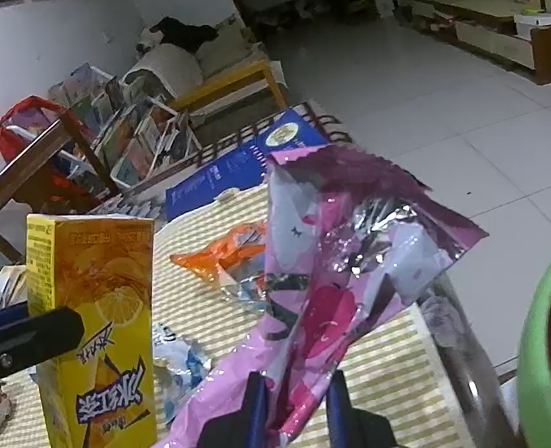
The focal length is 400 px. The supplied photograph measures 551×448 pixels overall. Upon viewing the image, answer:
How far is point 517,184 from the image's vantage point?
138.7 centimetres

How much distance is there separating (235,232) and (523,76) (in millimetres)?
2541

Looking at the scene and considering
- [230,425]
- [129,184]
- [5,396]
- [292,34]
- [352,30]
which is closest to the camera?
[230,425]

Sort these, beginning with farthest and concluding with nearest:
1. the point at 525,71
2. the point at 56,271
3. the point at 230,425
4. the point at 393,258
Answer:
the point at 525,71, the point at 56,271, the point at 393,258, the point at 230,425

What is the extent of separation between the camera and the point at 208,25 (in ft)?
10.967

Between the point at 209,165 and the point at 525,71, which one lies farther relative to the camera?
the point at 525,71

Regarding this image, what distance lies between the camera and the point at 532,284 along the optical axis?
104.0 centimetres

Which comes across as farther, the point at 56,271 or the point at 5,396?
the point at 5,396

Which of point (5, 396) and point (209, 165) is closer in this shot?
point (5, 396)

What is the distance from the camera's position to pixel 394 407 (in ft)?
0.783

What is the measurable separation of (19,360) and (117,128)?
58.89 inches

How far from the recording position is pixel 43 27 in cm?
152.4

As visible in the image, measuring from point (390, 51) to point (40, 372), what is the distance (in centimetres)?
358.0

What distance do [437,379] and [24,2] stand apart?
213.3 cm

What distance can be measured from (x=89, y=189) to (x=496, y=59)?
2689 mm

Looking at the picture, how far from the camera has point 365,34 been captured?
150.97 inches

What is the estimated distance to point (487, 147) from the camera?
1644mm

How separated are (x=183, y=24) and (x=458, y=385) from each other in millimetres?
3809

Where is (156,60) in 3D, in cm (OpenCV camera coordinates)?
(-78.0, -109.5, 236.5)

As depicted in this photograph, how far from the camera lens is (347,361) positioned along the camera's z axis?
11.22 inches

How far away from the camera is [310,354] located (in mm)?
110

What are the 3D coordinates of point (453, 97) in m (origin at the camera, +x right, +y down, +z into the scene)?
(1.042, -0.788, 2.118)

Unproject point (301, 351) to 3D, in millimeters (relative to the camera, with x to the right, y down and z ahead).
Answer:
(7, 37, 110)
